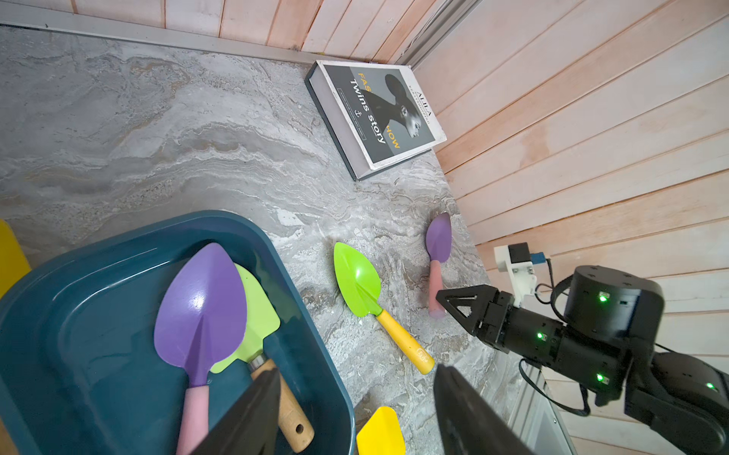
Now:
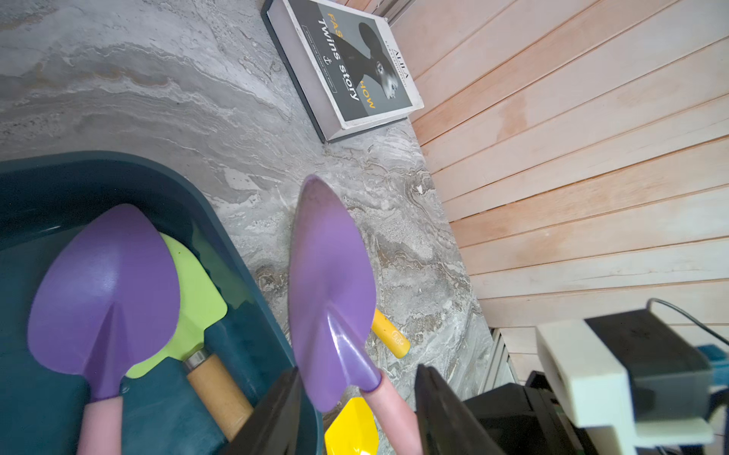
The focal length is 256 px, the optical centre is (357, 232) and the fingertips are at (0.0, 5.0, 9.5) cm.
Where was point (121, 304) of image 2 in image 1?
[208, 316]
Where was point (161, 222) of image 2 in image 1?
[235, 255]
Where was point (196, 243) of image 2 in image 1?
[258, 271]
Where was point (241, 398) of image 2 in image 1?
[290, 395]
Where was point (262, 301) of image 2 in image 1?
[308, 317]
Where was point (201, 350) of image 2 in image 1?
[261, 355]
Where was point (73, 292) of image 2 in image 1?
[179, 307]
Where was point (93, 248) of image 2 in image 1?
[192, 275]
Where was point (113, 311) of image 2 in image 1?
[203, 321]
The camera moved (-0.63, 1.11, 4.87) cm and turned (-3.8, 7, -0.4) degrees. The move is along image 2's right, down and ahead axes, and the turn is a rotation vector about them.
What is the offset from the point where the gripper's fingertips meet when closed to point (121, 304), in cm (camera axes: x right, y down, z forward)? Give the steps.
Match in image 1: (208, 316)
Lens distortion: small
Corrected for the turn = (208, 316) rotated by (3.8, -7, 0.4) degrees = (166, 303)
Shift in x = 166 - 121 = 45 px
Pixels from centre = 166 - 357 = -191 px
Depth = (focal length * move right - pixels from centre * move ahead) / shift = (256 * (-0.63) - (-191) * 4.87) / 45 = (-161.28 - (-930.17)) / 45 = 768.89 / 45 = 17.1 cm
Right of the camera ~ -15.9 cm
Down from the camera ~ 4.5 cm
Offset = (right, down, depth) - fingertips = (-15.9, 4.5, 17.1) - (0.0, 5.0, 9.5) = (-15.9, -0.5, 7.6) cm
Would closing now pinch that exact spot? no
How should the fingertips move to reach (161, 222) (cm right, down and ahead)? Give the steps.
Match in image 1: (235, 255)
Lens distortion: small
Corrected for the turn = (235, 255) rotated by (3.8, -7, 0.4) degrees = (194, 238)
Shift in x = 194 - 161 = 33 px
Pixels from centre = 194 - 357 = -163 px
Depth = (focal length * move right - pixels from centre * move ahead) / shift = (256 * (-0.63) - (-163) * 4.87) / 33 = (-161.28 - (-793.81)) / 33 = 632.53 / 33 = 19.2 cm
Right of the camera = (x - centre x) * depth / focal length = (161 - 357) * 19.2 / 256 = -14.7 cm
Down from the camera = (y - centre y) * depth / focal length = (222 - 232) * 19.2 / 256 = -0.8 cm
Offset = (right, down, depth) - fingertips = (-14.7, -0.8, 19.2) - (0.0, 5.0, 9.5) = (-14.7, -5.8, 9.7) cm
Would closing now pinch that exact spot? no
